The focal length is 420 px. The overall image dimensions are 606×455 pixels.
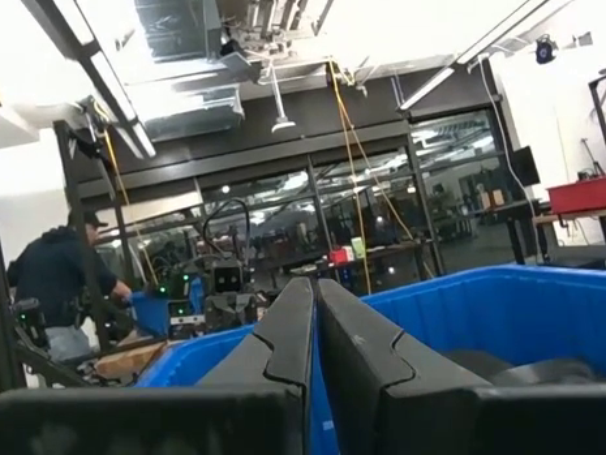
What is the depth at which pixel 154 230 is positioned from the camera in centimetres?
497.7

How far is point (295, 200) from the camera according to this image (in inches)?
208.05

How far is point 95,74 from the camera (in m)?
2.53

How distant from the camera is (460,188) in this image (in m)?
5.36

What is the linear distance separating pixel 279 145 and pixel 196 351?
491.5 cm

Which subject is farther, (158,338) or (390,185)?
(390,185)

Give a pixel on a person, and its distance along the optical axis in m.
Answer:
(64, 297), 2.104 m

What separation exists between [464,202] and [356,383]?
5.65m

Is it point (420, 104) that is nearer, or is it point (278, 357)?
point (278, 357)

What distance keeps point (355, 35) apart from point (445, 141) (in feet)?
6.30

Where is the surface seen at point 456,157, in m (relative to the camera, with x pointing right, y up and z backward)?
(1.922, 0.884, -5.379)

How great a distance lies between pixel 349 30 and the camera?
13.368 feet

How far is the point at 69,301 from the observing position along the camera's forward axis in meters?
2.11

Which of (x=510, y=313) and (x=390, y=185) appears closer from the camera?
(x=510, y=313)

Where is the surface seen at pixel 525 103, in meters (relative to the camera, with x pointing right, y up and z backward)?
(2.529, 1.409, -4.887)

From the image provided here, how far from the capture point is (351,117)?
534.0cm

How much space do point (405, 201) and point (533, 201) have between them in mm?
1461

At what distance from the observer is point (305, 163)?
5.30 meters
